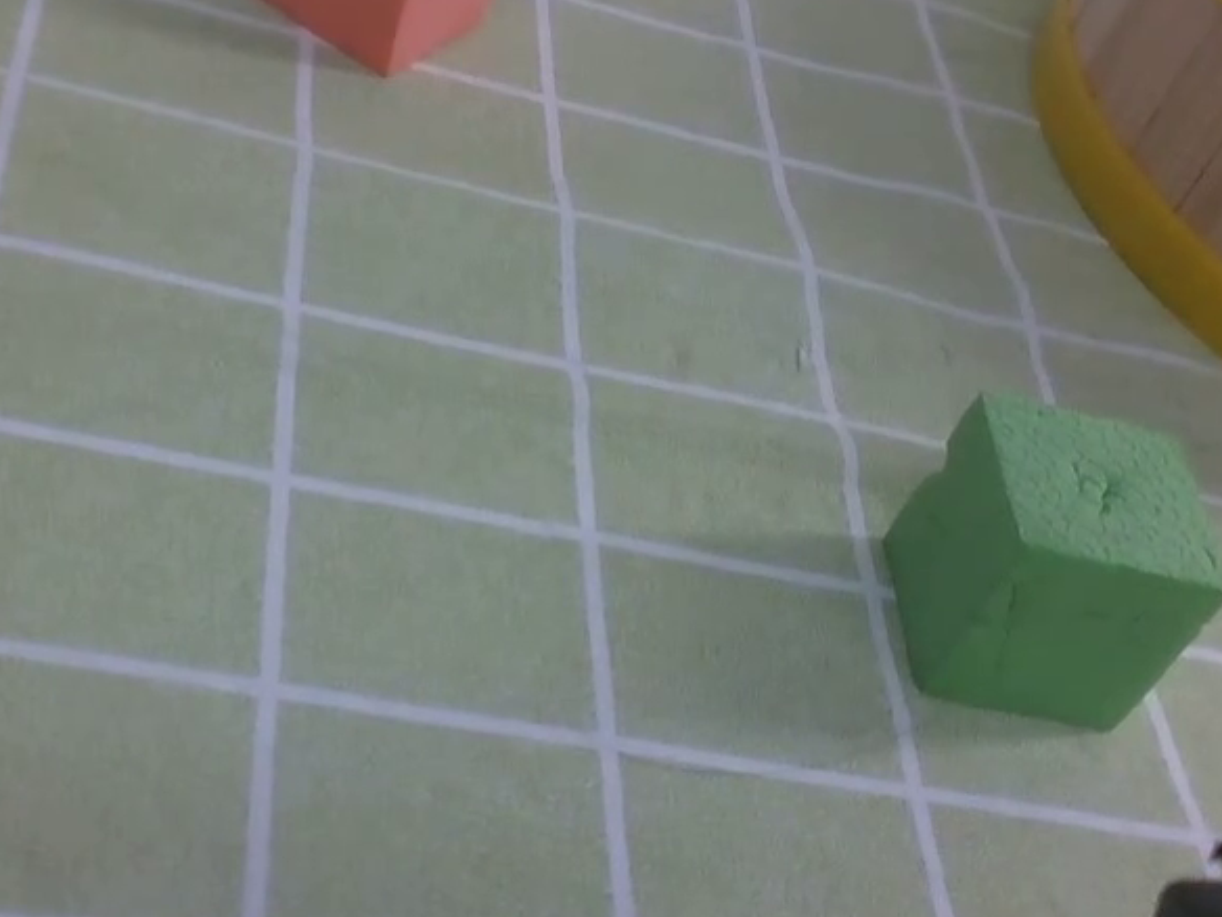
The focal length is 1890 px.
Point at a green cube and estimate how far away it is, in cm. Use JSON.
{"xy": [1055, 541], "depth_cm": 26.6}
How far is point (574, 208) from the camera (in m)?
0.338
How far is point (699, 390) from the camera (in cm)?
31.5
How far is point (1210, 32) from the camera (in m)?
0.373
